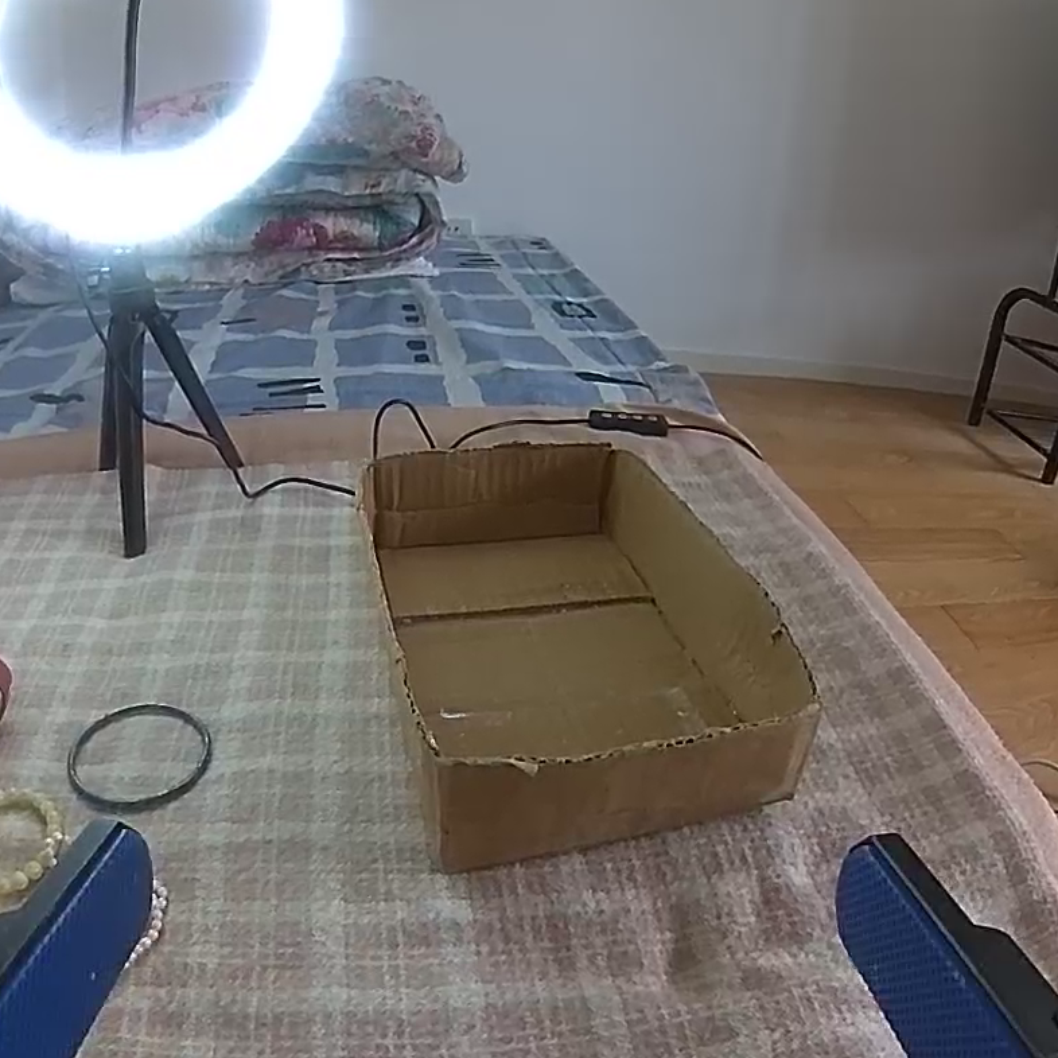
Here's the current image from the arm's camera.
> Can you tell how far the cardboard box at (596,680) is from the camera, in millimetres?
419 millimetres
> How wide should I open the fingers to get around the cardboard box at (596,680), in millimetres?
190 millimetres
